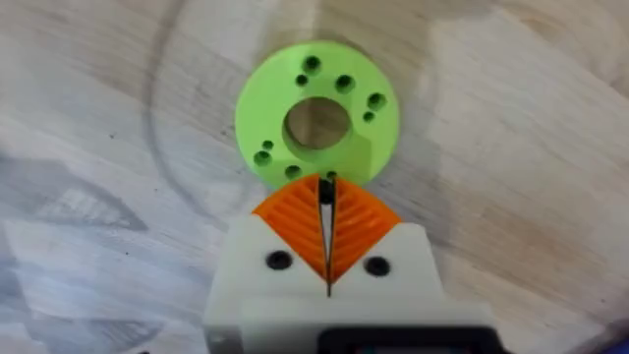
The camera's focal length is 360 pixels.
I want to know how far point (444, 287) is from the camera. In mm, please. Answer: 270 mm
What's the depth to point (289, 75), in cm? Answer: 17.9 cm
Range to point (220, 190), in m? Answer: 0.231 m
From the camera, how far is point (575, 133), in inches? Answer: 8.5 in
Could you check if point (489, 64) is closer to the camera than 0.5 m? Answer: yes
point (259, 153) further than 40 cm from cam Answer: no
